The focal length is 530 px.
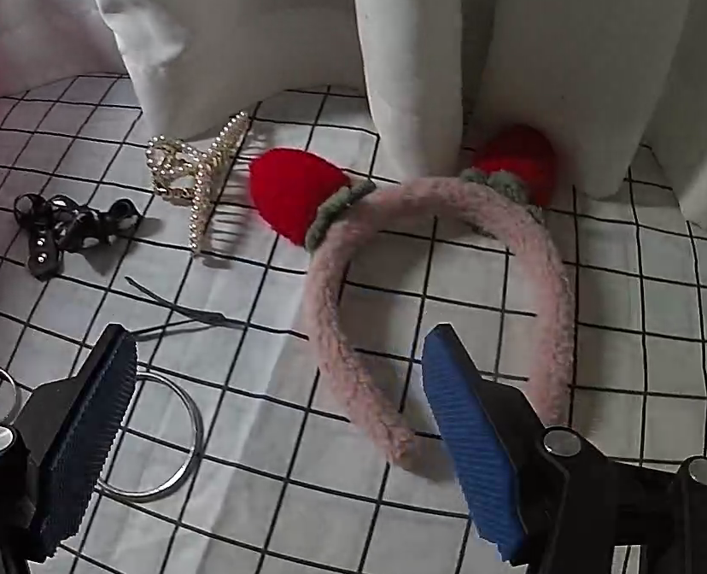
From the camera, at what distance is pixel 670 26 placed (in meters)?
0.216

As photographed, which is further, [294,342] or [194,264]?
[194,264]

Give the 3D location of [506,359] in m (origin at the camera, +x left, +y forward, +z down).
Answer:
(-0.086, 0.285, 0.042)

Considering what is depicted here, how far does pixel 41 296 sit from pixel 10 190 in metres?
0.111

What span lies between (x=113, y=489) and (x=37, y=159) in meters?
0.269

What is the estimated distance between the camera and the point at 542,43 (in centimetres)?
25.6

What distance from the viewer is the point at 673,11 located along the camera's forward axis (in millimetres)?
208

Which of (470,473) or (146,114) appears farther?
(146,114)

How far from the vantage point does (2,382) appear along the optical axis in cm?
27.3

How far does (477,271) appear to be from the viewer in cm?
31.0

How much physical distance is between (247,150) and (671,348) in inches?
12.34

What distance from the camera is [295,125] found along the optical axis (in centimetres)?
36.4

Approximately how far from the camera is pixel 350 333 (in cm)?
29.3

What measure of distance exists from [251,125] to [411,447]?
251 mm

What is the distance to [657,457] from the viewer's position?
0.253 meters

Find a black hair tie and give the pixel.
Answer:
(73, 230)

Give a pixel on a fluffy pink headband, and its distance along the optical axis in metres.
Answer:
(329, 315), 0.269 metres

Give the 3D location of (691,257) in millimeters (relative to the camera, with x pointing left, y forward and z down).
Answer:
(-235, 309, -11)

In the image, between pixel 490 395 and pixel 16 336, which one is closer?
pixel 490 395
